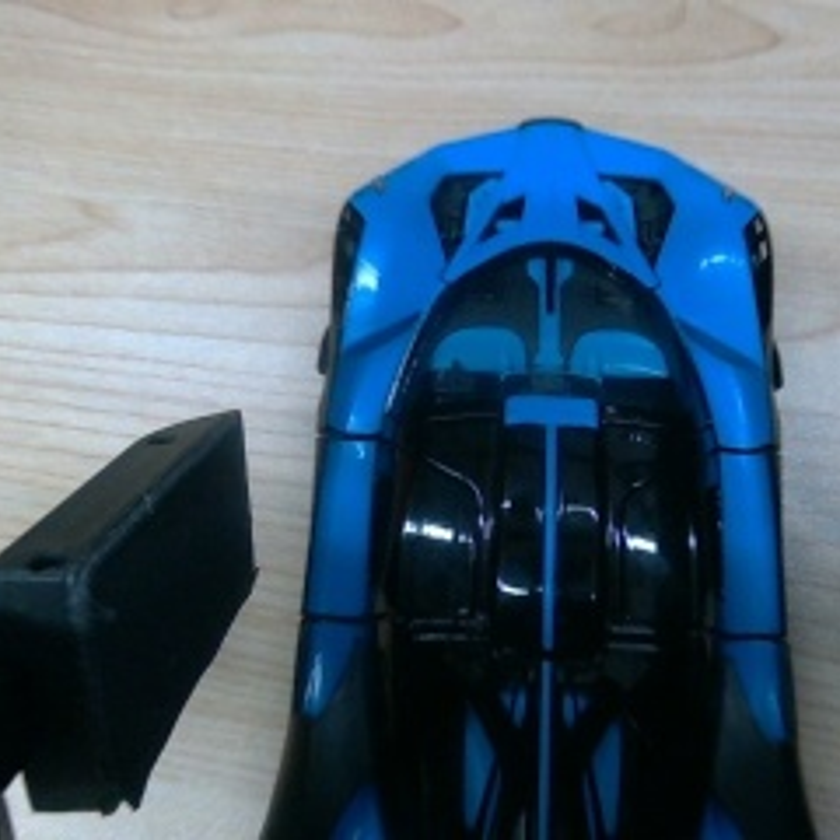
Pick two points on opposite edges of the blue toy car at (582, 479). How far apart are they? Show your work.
Actual size ≈ 5.2 cm
Opposite edges: (316, 479), (775, 479)
Size in the image = 775 - 316 = 459 px
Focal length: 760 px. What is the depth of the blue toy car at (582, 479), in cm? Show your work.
Depth = focal length * actual size / size in the image = 760 * 5.2 / 459 = 8.6 cm
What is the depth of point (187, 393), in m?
0.134
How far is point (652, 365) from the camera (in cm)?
9.1
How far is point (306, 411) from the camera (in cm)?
13.2
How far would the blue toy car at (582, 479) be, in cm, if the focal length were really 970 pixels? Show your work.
Depth = focal length * actual size / size in the image = 970 * 5.2 / 459 = 11.0 cm
